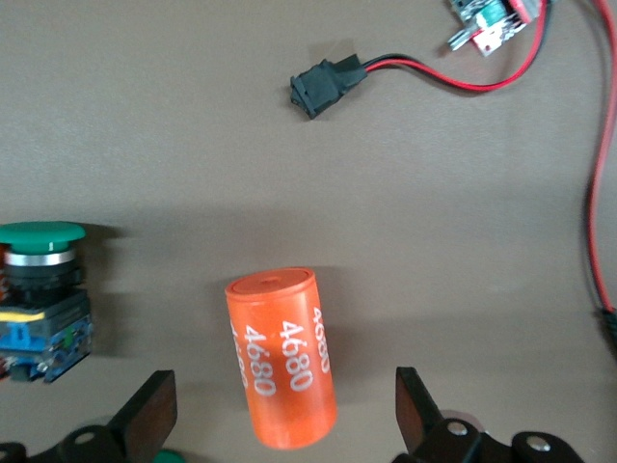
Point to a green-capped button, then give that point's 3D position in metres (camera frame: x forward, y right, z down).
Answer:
[40,289], at (0.187, -0.137, 0.027)

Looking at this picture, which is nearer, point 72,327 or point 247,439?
point 72,327

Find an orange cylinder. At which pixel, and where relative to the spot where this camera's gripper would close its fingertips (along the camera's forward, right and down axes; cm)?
(282,358), offset (1.1, -0.3, -0.5)

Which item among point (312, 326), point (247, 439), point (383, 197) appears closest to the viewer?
point (312, 326)

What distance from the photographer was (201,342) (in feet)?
0.71

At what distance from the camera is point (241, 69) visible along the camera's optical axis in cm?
19.5

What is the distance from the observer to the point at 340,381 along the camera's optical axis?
222 mm

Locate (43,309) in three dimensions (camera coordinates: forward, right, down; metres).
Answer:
(0.183, -0.132, 0.036)

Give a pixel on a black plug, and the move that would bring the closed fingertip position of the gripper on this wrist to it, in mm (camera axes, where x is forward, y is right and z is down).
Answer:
[325,83], offset (21, 17, -138)

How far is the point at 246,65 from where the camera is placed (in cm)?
19.5

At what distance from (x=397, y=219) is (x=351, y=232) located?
27 millimetres

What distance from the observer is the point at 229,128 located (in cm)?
20.0

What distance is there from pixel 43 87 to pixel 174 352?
0.528 ft

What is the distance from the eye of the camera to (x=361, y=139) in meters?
0.20

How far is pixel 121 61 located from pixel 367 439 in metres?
0.26

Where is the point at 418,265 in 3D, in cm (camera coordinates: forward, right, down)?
(21.1, 6.1, 1.7)

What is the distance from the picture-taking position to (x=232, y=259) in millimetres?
211

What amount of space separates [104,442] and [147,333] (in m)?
0.12

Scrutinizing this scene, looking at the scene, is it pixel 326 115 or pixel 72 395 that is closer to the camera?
pixel 326 115

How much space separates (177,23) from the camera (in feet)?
0.63
